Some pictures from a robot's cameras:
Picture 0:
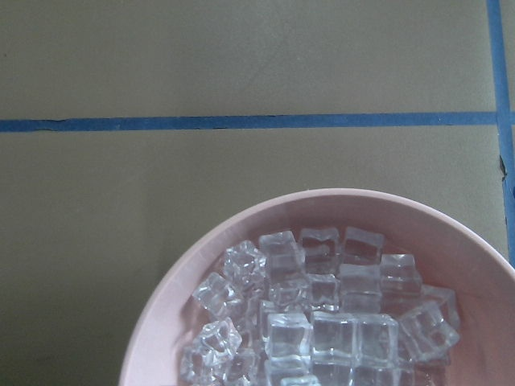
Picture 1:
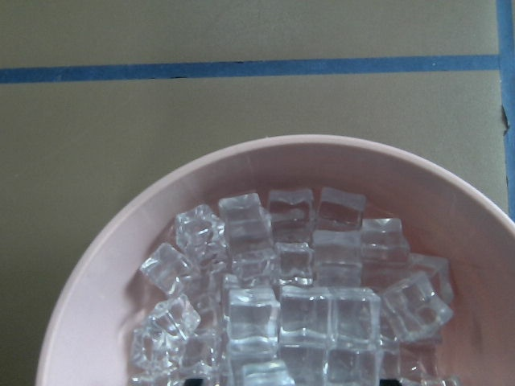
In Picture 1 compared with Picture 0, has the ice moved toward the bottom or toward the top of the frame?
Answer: Toward the top.
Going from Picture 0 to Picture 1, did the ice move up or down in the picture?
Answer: Up.
